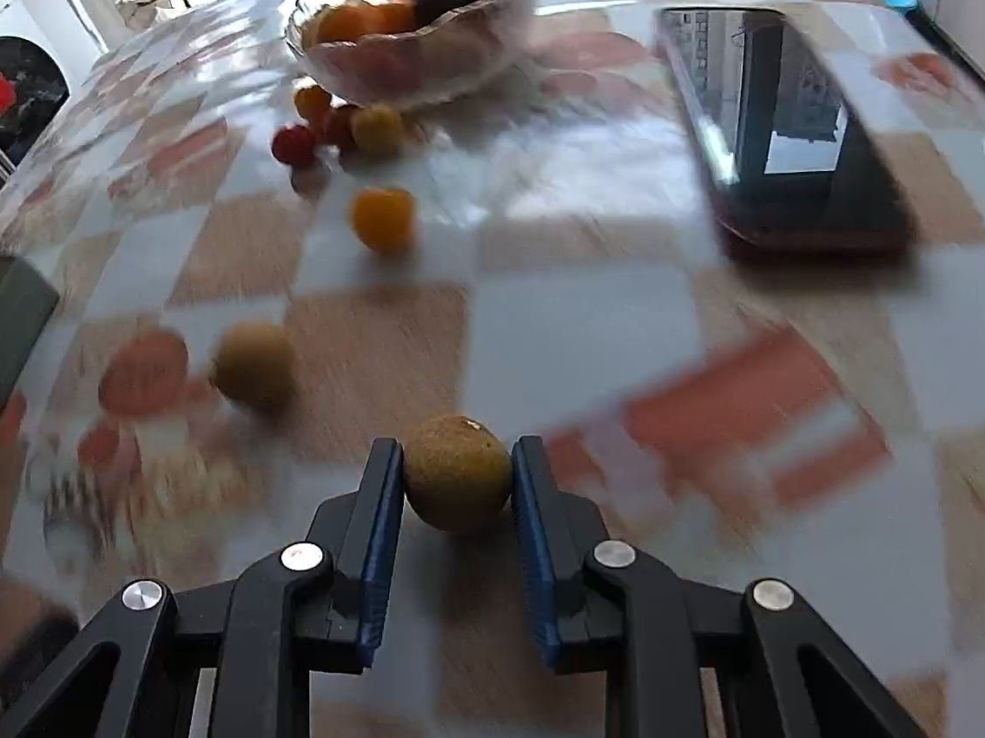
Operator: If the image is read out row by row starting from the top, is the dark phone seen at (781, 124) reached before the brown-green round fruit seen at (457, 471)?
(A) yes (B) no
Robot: A
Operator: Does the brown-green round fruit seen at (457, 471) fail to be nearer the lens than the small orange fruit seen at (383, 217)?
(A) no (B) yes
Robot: A
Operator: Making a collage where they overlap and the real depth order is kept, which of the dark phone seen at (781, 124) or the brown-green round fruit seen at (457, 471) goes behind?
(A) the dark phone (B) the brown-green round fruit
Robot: A
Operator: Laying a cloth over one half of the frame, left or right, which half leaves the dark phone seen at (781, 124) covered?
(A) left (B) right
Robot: B
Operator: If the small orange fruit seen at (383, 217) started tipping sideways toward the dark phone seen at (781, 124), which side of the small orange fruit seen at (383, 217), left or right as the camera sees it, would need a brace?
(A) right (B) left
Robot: A
